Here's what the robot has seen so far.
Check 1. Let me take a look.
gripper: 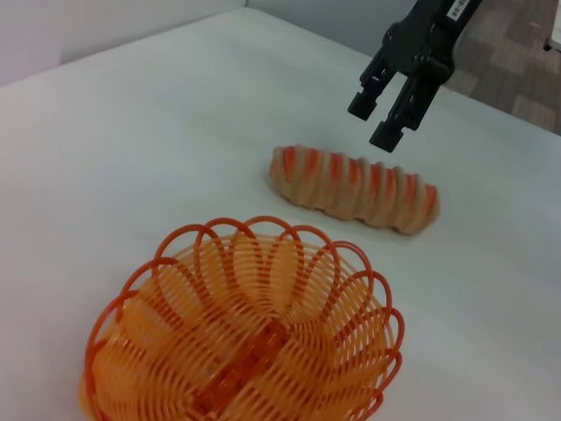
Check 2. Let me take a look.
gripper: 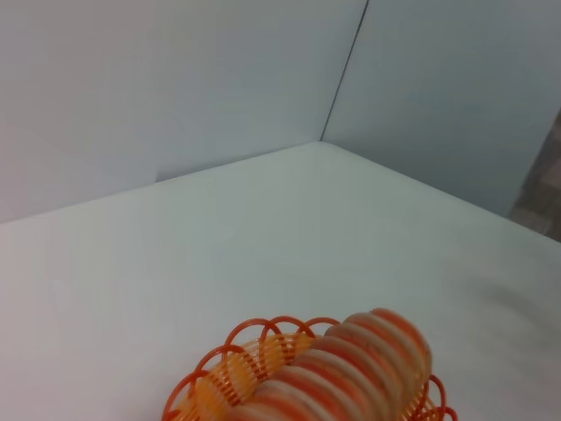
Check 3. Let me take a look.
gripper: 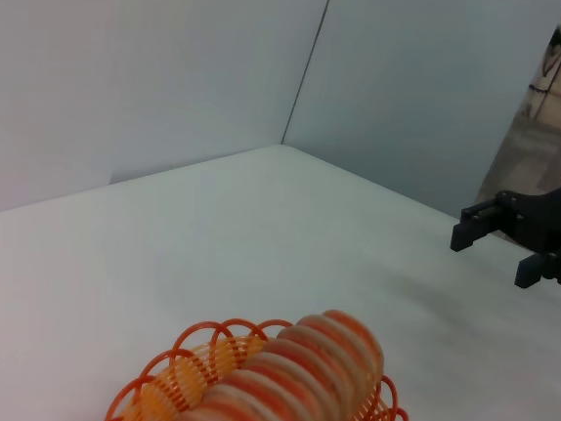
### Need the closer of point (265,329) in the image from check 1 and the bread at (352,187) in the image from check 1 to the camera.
point (265,329) in the image from check 1

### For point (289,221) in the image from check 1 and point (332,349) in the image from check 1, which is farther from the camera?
point (289,221) in the image from check 1

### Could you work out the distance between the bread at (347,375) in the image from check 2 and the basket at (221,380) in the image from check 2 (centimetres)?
6.8cm

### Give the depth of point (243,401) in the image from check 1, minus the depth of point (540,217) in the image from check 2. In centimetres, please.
-252.9cm

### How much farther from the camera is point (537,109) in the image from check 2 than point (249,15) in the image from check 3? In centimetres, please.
18.5cm

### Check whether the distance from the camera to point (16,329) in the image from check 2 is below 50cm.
yes

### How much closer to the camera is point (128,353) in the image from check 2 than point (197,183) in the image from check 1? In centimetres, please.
7.6cm

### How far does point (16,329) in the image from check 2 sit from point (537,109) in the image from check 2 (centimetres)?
77.6cm

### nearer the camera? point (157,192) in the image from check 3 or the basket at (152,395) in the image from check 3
the basket at (152,395) in the image from check 3

